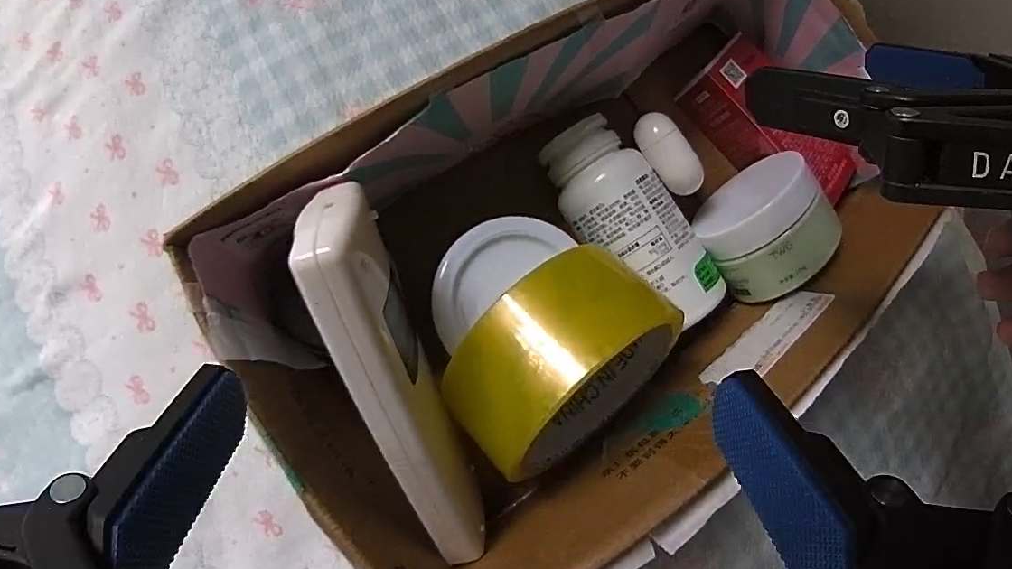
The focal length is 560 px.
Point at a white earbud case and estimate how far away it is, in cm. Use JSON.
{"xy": [671, 153], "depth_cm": 24.8}
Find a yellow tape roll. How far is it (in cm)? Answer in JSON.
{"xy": [554, 349], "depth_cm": 18.0}
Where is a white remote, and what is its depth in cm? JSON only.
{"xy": [373, 376], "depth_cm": 15.5}
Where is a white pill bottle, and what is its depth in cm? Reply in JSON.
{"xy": [626, 203], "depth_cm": 24.1}
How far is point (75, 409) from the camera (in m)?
0.229
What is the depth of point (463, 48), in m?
0.299
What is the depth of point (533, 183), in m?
0.280
